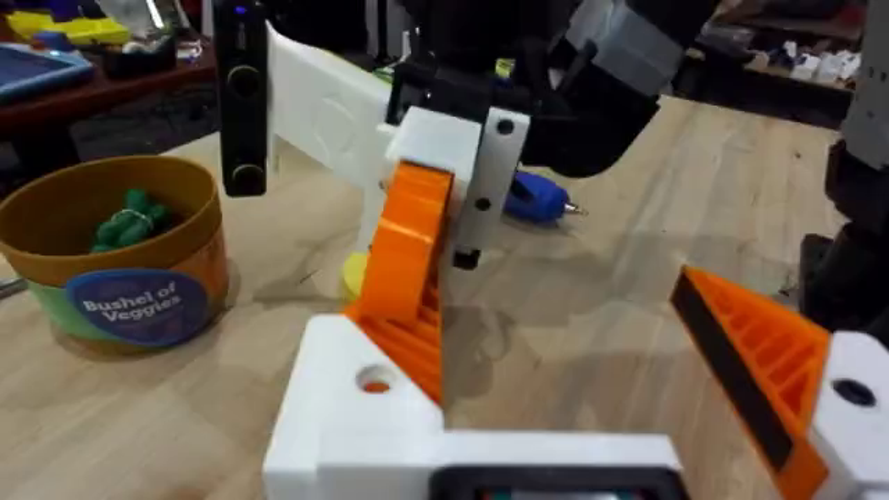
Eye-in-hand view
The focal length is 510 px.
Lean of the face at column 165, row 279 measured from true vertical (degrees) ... 6
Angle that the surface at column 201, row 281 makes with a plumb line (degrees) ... 7
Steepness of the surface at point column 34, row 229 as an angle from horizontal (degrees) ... 80
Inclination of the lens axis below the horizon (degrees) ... 36
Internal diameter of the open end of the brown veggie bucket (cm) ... 14
